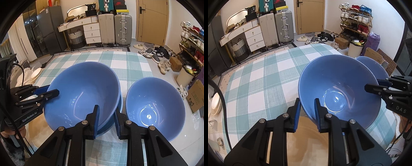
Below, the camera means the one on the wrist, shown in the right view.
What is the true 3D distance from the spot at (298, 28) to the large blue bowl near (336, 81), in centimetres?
Estimated: 220.2 cm.

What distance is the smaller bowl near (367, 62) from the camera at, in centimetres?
Depth: 25.5 cm.

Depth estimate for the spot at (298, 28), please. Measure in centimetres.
183.7 cm or so.

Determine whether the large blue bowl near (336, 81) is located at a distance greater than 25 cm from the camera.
Nope

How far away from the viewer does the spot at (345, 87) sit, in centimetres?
The spot at (345, 87) sits about 19.4 cm away.

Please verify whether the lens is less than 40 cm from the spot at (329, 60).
Yep

